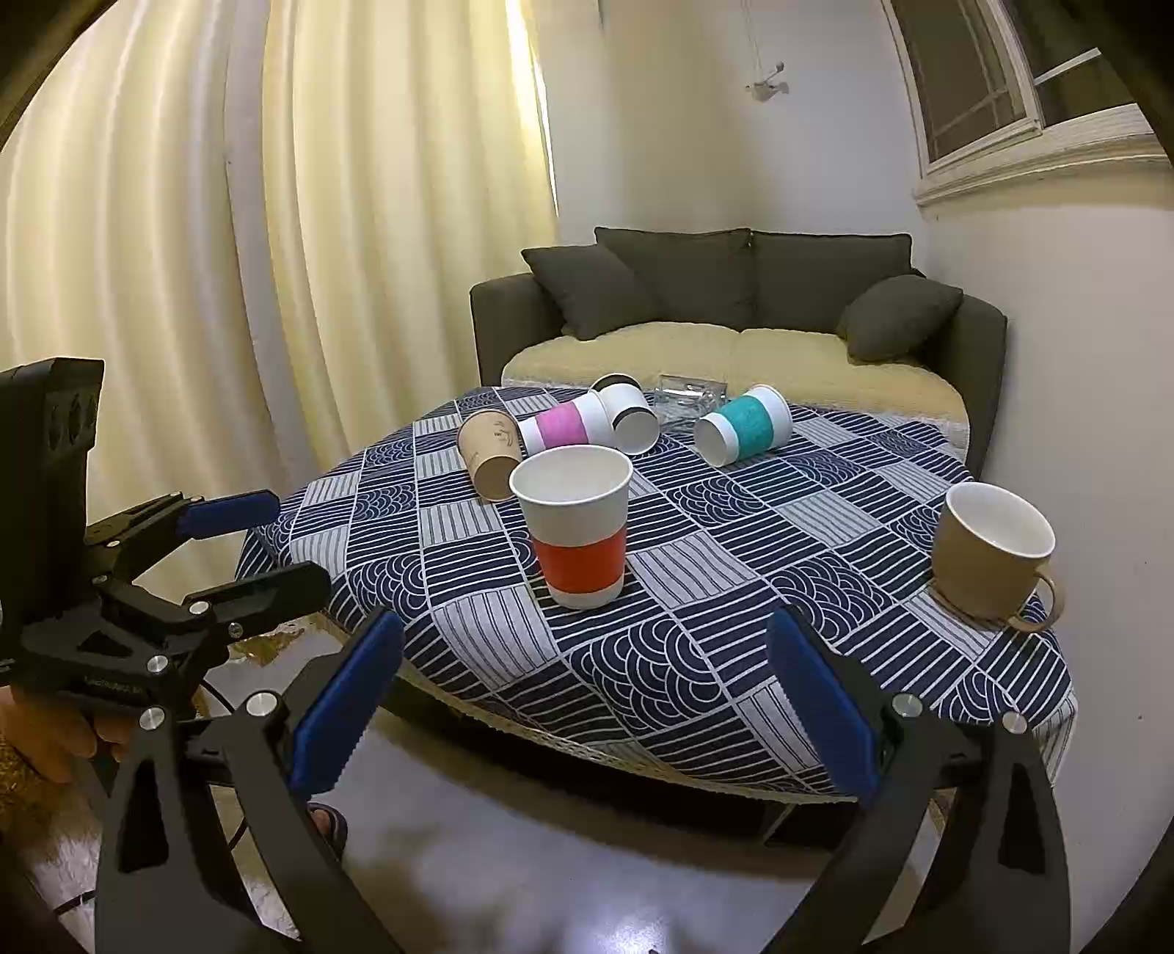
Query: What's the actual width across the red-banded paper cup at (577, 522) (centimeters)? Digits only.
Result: 6.1
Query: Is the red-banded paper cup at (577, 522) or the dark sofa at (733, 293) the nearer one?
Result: red-banded paper cup
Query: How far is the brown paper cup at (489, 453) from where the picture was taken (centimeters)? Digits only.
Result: 41.4
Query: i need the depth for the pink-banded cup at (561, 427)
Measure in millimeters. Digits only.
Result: 461
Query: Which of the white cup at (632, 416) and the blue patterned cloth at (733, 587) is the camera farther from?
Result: white cup
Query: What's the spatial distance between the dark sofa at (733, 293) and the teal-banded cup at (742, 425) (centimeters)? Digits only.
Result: 105.6
